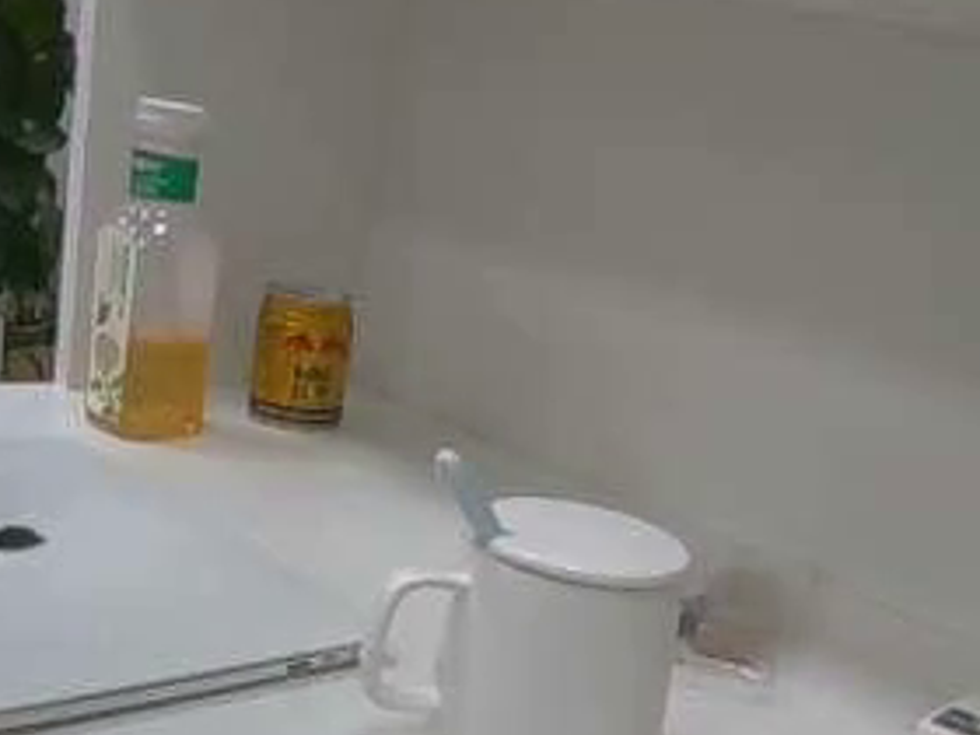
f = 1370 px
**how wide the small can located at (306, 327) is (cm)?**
It's about 6.0 cm across.

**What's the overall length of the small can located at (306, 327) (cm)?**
It comes to about 9.5 cm.

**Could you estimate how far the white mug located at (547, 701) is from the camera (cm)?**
Depth: 49.7 cm.

